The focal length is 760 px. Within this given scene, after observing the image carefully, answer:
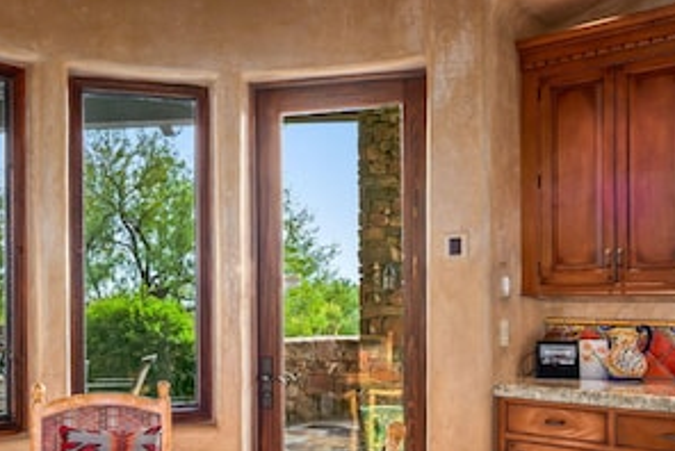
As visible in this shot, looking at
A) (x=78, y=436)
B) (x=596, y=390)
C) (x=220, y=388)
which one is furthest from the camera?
(x=220, y=388)

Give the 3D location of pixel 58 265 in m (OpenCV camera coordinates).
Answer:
(-1.38, 0.20, 3.61)

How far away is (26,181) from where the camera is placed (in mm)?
3578

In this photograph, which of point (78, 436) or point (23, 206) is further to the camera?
point (23, 206)

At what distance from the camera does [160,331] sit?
13.1 ft

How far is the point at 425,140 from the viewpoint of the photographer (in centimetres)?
402

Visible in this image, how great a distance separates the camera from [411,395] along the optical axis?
3985 mm

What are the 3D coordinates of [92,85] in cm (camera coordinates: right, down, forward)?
(-128, -73, 388)

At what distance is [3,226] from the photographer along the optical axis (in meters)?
3.58

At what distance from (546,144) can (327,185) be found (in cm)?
114

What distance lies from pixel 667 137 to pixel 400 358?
1.65 metres

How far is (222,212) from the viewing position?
4002mm

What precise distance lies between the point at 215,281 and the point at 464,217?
1.33m

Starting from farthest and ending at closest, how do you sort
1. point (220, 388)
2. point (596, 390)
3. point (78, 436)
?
point (220, 388) > point (596, 390) > point (78, 436)

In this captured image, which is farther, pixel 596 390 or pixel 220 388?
pixel 220 388

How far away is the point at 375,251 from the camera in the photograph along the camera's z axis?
408 centimetres

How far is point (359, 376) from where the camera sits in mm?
4081

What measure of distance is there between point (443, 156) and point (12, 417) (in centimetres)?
244

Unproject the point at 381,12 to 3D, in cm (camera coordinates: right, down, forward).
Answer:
(21, -107, 389)

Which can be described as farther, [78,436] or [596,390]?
[596,390]

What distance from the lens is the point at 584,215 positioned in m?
3.73

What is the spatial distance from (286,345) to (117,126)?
149 cm

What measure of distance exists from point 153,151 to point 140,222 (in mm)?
392
